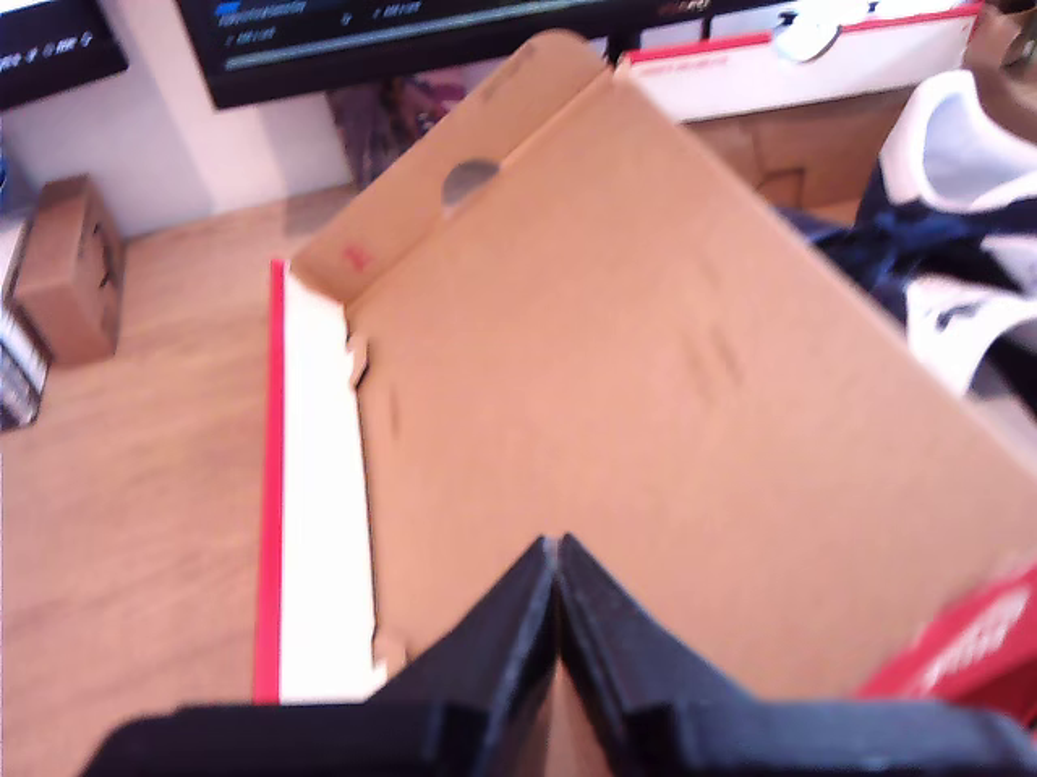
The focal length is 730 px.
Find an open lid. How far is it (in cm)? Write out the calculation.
Location: (648, 371)
Endpoints: (388, 666), (819, 257)
Span in the image = sqrt((819 - 388)^2 + (666 - 257)^2) = 594 px
Real span: about 19.9 cm
Depth = focal length * real span / span in the image = 730 * 19.9 / 594 = 24.5 cm
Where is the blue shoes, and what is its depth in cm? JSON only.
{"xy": [956, 243], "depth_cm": 28.3}
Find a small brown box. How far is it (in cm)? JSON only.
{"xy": [64, 267], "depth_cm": 42.4}
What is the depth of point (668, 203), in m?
0.30
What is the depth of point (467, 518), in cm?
27.3
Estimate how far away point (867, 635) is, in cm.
16.9
